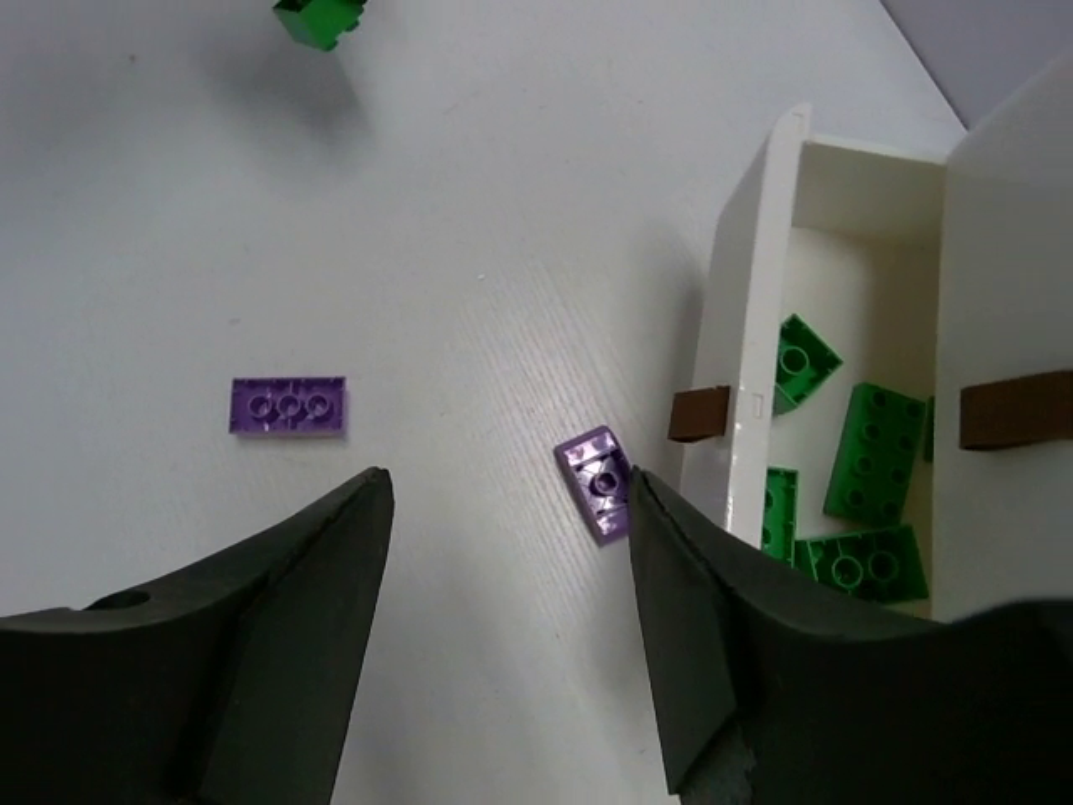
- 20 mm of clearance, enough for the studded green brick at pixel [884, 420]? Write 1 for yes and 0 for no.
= 0
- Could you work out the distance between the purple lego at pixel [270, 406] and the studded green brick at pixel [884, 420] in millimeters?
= 317
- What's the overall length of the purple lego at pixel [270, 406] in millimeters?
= 63
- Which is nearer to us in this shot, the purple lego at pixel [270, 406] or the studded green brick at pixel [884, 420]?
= studded green brick
